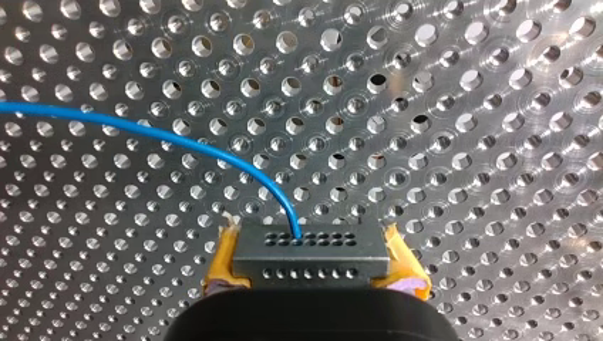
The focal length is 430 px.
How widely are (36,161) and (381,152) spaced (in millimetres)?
198

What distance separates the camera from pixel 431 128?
0.665 ft

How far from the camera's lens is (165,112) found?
22.1cm

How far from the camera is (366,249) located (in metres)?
0.114

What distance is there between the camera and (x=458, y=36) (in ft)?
0.590

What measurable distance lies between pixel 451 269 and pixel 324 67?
135 mm

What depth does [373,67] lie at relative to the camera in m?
0.192

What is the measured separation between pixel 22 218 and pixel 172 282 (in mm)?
104

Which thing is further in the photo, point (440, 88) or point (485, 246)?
point (485, 246)

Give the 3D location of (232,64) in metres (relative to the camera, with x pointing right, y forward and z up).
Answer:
(-0.033, 0.201, 0.055)

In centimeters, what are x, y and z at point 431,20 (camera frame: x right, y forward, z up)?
(5.3, 17.8, 6.7)

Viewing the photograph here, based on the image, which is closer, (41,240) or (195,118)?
(195,118)

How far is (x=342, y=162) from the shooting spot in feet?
0.722

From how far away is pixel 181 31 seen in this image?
0.646 ft

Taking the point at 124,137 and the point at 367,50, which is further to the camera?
the point at 124,137

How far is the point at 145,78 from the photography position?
212 millimetres

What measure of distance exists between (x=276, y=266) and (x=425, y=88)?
0.122m
